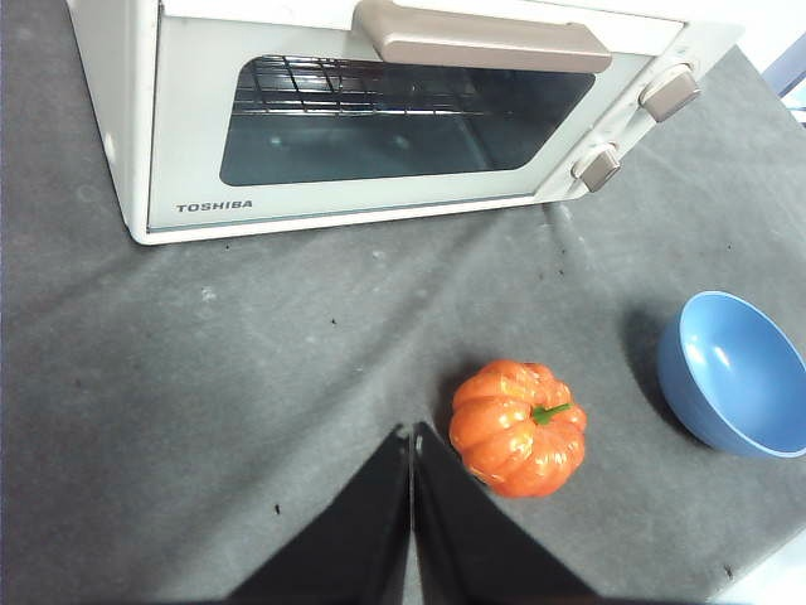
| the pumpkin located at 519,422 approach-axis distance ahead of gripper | 18.4 centimetres |
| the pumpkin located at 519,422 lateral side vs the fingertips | right |
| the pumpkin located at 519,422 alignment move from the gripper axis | right 6.2 centimetres, then down 11.2 centimetres |
